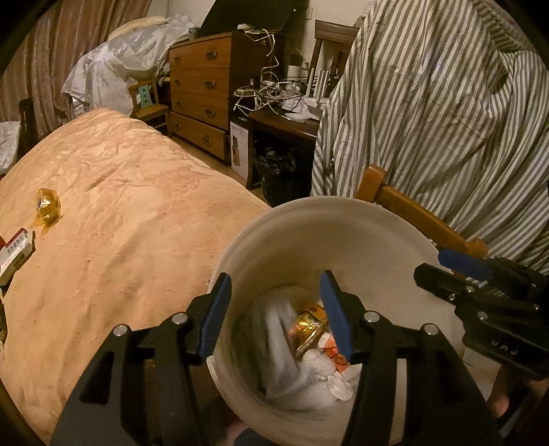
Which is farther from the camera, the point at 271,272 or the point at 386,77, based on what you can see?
the point at 386,77

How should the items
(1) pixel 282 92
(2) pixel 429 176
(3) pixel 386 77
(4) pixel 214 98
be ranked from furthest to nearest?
(4) pixel 214 98 → (1) pixel 282 92 → (2) pixel 429 176 → (3) pixel 386 77

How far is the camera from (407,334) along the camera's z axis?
0.218 ft

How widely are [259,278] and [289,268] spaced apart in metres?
0.051

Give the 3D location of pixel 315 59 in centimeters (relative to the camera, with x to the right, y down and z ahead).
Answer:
(20.2, -86.7, 83.0)

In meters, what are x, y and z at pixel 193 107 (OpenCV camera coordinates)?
(-0.552, -0.789, 1.155)

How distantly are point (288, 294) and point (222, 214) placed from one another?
157 millimetres

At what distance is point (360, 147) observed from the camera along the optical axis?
52.6cm

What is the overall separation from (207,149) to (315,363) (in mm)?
1336

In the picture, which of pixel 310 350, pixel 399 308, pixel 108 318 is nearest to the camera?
pixel 108 318

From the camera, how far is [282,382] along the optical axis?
222 mm

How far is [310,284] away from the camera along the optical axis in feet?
1.050

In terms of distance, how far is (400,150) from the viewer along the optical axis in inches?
18.95

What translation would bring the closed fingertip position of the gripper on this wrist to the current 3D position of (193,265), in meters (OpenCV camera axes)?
(-0.080, 0.003, 0.058)

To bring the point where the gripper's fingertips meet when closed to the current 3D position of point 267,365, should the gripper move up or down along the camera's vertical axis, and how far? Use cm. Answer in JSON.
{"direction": "down", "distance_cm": 14.3}

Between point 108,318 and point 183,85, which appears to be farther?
point 183,85

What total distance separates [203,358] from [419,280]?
14.3cm

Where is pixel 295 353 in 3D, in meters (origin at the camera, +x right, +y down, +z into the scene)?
(0.026, 0.180, 0.257)

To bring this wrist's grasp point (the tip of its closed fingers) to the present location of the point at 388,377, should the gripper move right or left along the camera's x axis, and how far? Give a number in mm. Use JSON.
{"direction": "right", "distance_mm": 35}

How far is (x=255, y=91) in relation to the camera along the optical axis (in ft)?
2.743

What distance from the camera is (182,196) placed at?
0.239 m

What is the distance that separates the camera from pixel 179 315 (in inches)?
2.97

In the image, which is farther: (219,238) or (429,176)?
(429,176)

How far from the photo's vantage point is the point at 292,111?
0.803 metres

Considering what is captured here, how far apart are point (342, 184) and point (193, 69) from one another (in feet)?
3.825

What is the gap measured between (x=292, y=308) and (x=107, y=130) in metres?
0.689

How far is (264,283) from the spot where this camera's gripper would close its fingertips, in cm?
14.1
